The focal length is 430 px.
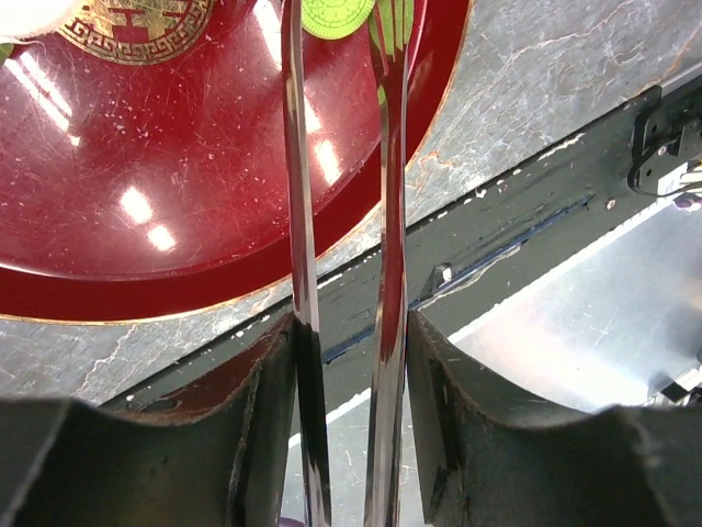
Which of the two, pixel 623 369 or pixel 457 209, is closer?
pixel 457 209

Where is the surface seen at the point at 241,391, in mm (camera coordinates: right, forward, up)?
(-22, 81, -24)

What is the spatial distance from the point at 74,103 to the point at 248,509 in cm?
18.1

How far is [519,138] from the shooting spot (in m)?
0.293

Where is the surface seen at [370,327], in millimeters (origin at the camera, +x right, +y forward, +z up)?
(9, 318, -47)

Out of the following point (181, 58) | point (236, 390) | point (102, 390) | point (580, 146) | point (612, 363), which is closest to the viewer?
point (236, 390)

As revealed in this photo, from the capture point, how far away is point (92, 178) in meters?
0.194

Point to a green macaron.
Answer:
(338,13)

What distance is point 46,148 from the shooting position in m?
0.181

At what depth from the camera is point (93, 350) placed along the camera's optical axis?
23.7 centimetres

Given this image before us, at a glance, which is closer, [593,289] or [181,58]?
[181,58]

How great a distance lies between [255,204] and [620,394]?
58.3 cm

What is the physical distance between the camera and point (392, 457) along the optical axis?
13.3 centimetres

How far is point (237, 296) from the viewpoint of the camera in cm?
23.0

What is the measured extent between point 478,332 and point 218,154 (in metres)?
0.265

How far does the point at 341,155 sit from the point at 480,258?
0.493 ft

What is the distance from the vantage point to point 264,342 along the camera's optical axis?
11.5 centimetres

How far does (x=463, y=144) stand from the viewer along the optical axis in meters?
0.276
